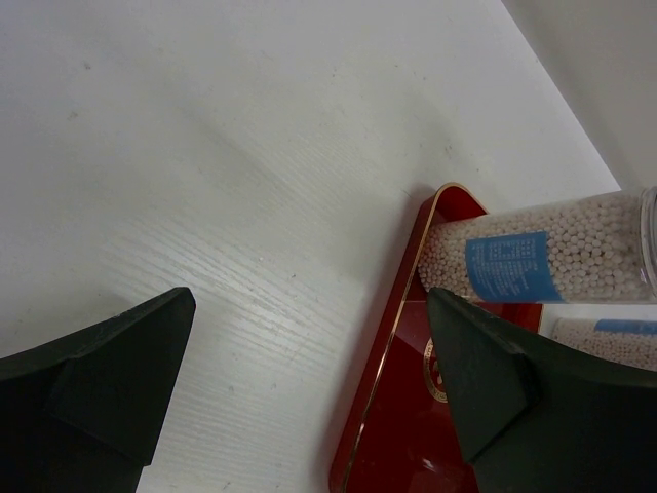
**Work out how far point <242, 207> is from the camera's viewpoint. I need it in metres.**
0.215 metres

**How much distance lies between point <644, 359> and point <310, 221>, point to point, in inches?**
12.6 inches

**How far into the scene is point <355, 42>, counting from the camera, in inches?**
10.9 inches

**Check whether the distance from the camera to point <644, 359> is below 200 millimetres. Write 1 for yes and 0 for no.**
0

